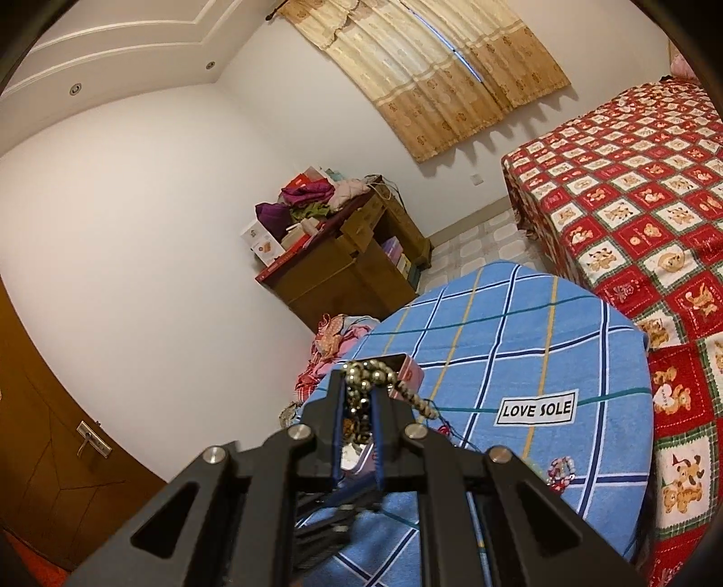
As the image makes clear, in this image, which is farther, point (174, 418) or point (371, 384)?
point (174, 418)

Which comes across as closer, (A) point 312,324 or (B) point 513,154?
(B) point 513,154

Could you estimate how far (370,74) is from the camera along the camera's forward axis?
1.536m

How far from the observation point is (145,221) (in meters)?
1.117

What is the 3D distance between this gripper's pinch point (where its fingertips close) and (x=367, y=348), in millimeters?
452

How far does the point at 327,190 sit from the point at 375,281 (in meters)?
0.737

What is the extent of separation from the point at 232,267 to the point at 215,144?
107.4cm

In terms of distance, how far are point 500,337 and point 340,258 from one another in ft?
3.552

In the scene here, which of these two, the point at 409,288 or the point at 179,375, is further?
the point at 409,288

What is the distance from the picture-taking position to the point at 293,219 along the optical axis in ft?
5.280

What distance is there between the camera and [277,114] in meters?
1.965

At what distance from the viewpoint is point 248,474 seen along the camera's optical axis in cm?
6.0

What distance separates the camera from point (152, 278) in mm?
1089

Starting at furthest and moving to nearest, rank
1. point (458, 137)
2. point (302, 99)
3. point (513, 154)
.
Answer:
point (302, 99) → point (458, 137) → point (513, 154)

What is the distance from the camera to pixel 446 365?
0.394m

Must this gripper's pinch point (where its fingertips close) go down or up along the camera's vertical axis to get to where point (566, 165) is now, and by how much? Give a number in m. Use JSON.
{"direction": "up", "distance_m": 0.458}

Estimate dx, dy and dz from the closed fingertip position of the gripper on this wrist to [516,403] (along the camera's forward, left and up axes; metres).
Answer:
(0.130, -0.182, -0.070)

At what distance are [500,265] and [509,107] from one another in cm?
182.8

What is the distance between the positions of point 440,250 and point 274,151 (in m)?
1.711

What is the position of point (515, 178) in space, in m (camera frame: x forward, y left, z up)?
(0.809, -0.599, 0.480)

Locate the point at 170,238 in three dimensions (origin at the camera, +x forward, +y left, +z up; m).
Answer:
(1.216, 0.980, 0.374)

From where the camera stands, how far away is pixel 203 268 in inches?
52.44

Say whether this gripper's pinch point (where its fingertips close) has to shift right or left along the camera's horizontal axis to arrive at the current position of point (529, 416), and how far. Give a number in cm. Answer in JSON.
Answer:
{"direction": "right", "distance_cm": 18.5}

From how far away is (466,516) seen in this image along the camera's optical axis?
41mm

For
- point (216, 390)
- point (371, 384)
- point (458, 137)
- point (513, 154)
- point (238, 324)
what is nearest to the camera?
point (371, 384)

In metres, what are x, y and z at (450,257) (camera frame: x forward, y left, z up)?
(2.024, -0.753, 0.395)

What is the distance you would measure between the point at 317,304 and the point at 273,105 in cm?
188.3
